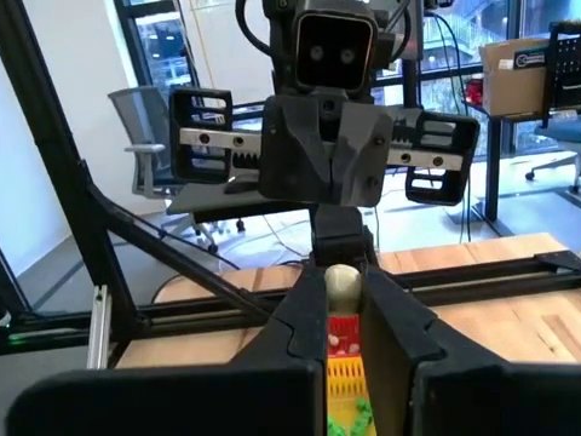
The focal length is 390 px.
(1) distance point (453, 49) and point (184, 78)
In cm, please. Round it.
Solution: 225 cm
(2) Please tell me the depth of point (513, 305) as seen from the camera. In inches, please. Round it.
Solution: 22 in
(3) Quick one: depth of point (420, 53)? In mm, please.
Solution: 920 mm
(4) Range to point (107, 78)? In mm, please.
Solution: 3208 mm
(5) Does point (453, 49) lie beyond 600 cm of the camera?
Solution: no
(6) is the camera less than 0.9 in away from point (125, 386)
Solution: no
